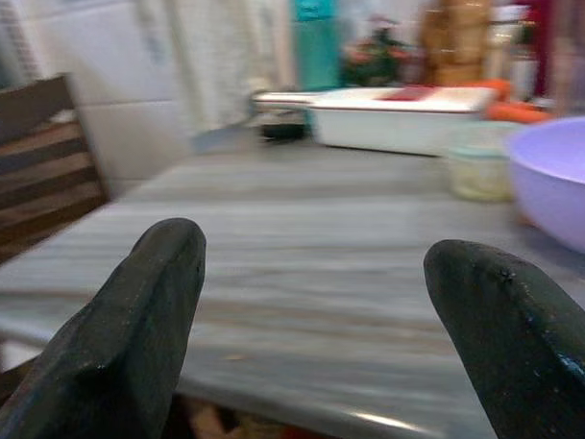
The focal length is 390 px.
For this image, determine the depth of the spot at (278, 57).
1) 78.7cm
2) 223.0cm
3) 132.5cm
1
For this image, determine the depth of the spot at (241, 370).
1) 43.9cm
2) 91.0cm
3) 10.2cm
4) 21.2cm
4
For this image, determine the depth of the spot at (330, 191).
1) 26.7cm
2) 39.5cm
2
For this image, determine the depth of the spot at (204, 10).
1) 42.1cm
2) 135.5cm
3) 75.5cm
3
